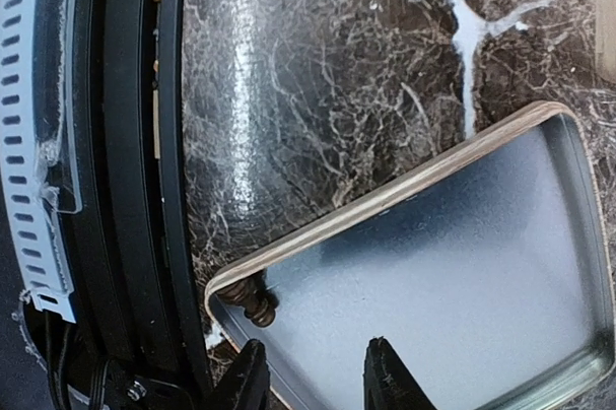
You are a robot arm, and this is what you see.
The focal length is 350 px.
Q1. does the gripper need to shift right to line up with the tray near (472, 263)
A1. yes

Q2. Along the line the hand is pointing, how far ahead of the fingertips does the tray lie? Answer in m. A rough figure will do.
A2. 0.04 metres from the fingertips.

